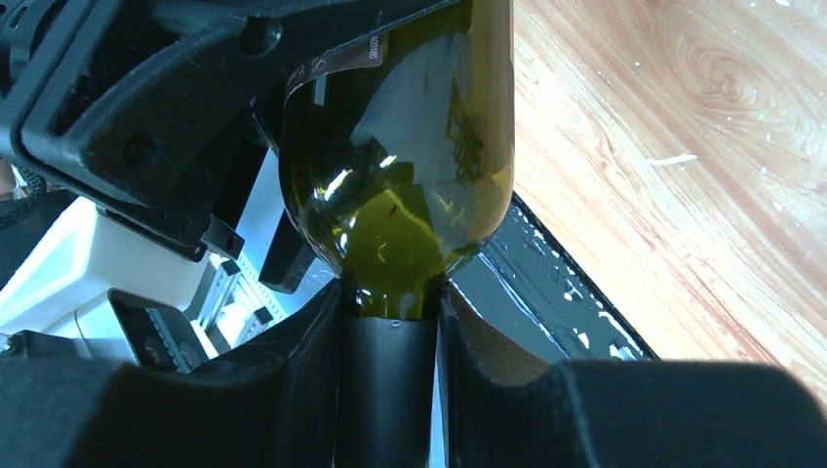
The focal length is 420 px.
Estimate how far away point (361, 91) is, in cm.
10.7
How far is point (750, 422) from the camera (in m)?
0.031
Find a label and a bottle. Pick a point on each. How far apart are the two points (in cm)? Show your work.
Label: pixel (363, 56), depth ≈ 10.6 cm
Bottle: pixel (397, 150), depth ≈ 10.8 cm
Offset across the image ≈ 2.5 cm
Depth offset = 10.8 - 10.6 = 0.2 cm
Total distance = √(offset across the image² + depth offset²) = √(2.5² + 0.2²) = 2.5 cm
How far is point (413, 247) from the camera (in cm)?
11.4
